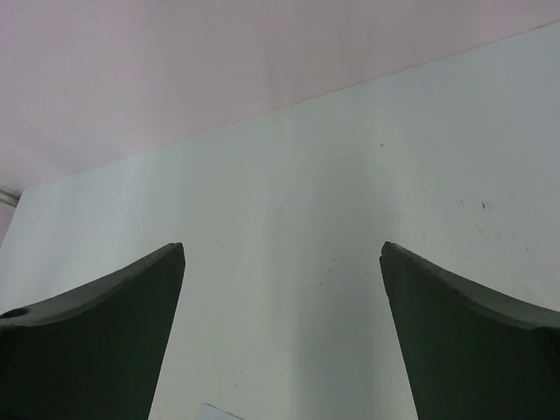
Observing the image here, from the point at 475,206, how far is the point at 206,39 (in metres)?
0.399

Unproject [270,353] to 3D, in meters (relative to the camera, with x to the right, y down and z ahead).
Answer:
(-0.012, 0.178, 0.402)

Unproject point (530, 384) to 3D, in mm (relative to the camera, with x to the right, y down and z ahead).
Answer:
(45, 33, 61)

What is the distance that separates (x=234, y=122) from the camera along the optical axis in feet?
1.985

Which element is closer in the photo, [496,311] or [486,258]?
[496,311]

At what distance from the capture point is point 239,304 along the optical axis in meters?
0.448

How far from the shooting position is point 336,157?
488 mm

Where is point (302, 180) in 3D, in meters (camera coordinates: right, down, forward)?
(0.030, -0.033, 0.495)

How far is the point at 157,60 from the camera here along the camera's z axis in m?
0.494

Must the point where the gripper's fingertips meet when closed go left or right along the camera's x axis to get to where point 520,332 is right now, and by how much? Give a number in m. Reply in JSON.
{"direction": "right", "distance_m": 0.045}

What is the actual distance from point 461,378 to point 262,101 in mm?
528

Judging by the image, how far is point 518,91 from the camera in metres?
0.418

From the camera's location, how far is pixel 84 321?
0.077 meters

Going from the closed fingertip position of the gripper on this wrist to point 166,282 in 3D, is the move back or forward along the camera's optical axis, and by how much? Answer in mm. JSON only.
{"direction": "back", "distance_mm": 20}

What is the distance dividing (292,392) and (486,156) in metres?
0.350

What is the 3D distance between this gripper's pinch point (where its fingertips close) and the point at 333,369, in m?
0.278

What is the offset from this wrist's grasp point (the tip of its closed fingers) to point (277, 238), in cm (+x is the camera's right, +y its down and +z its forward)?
(-0.3, 3.0, 31.9)

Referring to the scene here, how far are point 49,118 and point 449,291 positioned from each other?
2.315 feet

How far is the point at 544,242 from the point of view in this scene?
0.339 m

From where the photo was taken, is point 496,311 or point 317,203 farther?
point 317,203

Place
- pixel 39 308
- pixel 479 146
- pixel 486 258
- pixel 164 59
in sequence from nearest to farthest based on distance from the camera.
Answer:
pixel 39 308, pixel 486 258, pixel 479 146, pixel 164 59

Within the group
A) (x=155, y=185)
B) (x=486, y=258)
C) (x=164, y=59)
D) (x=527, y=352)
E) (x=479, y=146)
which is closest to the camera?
(x=527, y=352)

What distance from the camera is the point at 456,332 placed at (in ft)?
0.279

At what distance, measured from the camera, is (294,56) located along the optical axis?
486 mm

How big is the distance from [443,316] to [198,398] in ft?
1.340

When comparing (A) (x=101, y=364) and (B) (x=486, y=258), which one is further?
(B) (x=486, y=258)

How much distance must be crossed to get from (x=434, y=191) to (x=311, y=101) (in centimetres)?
25.0
